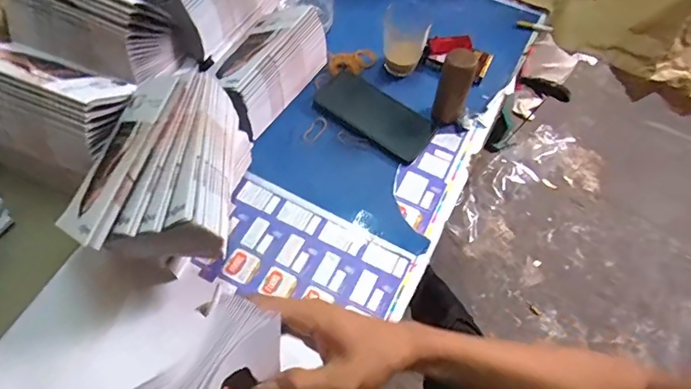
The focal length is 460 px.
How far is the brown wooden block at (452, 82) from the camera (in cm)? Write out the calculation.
Edges: (465, 48), (440, 125)
Physical size across the line of sight ~ 10.7 cm
Size in the image = sqrt((465 - 440)**2 + (125 - 48)**2) = 81 px
Depth = focal length * physical size / size in the image = 460 * 10.7 / 81 = 60.8 cm
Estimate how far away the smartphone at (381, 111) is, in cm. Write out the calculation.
Edges: (323, 84), (424, 149)
Physical size across the line of sight ~ 16.8 cm
Size in the image = sqrt((424 - 323)**2 + (149 - 84)**2) = 120 px
Depth = focal length * physical size / size in the image = 460 * 16.8 / 120 = 64.4 cm
